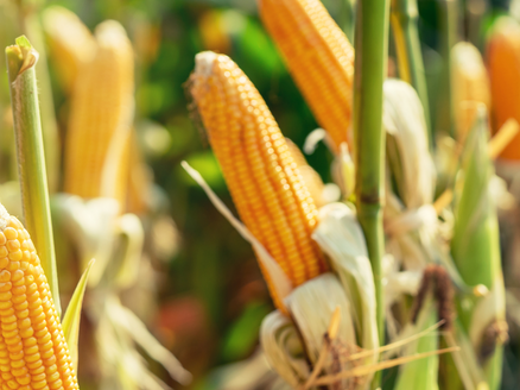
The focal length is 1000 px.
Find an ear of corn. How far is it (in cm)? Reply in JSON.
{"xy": [257, 167], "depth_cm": 67.2}
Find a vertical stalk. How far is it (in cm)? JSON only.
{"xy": [32, 155], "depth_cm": 59.1}
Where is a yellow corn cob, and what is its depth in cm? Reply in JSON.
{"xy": [23, 334], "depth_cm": 56.1}
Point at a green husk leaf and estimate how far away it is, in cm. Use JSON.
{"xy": [479, 253], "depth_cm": 81.0}
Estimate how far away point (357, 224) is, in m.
0.694
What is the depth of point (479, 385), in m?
0.811
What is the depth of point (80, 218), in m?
0.974
